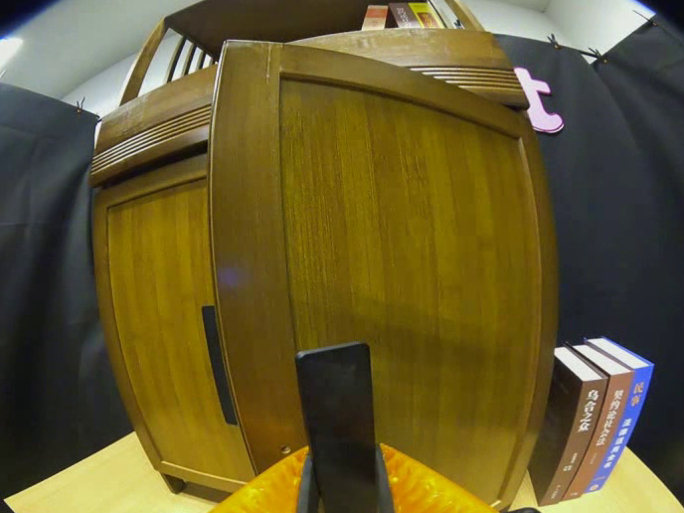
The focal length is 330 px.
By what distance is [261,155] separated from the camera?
0.133 m

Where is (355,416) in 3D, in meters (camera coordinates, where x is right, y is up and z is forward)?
(0.006, -0.077, 0.120)

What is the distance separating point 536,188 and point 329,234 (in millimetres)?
166

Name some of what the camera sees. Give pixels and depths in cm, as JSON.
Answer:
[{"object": "door panel", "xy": [393, 271], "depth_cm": 16.0}]

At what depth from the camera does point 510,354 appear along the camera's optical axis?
0.602ft

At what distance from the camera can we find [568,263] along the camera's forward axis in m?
0.559

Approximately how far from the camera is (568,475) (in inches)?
7.18

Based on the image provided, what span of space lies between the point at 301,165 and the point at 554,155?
0.637 meters

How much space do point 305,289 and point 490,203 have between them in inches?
5.15

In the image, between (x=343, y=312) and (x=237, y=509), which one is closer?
(x=237, y=509)

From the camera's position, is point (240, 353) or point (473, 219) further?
point (473, 219)

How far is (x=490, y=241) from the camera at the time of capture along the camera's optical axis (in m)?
0.179

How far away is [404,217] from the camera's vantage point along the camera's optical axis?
0.165m

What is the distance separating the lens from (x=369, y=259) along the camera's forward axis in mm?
156

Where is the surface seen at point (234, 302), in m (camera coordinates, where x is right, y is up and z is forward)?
(-0.044, -0.020, 0.123)

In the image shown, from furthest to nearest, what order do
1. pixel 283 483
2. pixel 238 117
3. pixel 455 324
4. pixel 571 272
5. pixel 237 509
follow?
pixel 571 272, pixel 455 324, pixel 238 117, pixel 283 483, pixel 237 509

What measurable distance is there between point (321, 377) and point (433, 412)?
92 mm

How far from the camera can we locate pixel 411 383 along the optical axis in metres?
0.158
